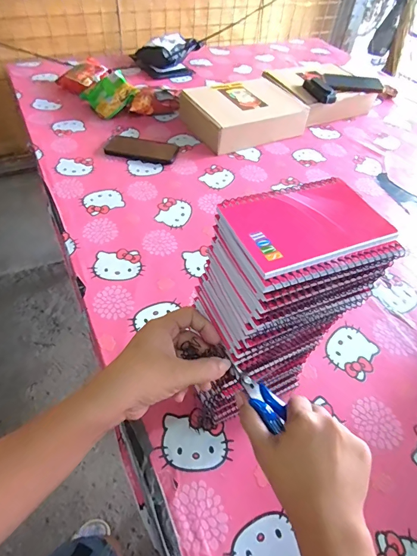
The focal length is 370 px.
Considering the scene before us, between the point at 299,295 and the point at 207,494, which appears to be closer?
the point at 299,295

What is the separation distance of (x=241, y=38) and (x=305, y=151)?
2.722 feet

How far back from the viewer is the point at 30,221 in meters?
1.541

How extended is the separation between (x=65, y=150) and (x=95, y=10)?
0.631m

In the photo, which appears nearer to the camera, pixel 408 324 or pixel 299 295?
pixel 299 295

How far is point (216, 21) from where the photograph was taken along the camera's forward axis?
54.05 inches

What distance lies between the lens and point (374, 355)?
561 mm

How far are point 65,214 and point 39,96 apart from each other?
1.733 feet

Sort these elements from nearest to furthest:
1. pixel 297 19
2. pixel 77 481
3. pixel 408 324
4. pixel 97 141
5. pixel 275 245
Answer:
pixel 275 245 → pixel 408 324 → pixel 97 141 → pixel 77 481 → pixel 297 19

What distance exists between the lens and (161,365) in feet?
1.008

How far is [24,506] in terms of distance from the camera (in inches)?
11.53

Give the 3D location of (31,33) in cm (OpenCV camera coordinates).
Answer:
(-54.4, -75.5, 113.5)

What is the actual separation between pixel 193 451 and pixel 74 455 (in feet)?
0.600

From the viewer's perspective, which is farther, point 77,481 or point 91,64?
point 77,481

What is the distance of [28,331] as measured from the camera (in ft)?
4.861

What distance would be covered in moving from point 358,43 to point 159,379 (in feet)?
6.724

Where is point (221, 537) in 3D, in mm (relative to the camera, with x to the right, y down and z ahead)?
(14, 277, 393)

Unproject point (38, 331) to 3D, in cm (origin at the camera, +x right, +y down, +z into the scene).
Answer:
(-69.0, 21.9, 149.4)

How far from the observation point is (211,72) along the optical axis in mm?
1245

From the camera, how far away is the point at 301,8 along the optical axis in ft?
4.886

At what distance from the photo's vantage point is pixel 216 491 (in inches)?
16.55

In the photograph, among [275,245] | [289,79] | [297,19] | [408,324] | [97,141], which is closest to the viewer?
[275,245]

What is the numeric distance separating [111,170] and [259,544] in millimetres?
722
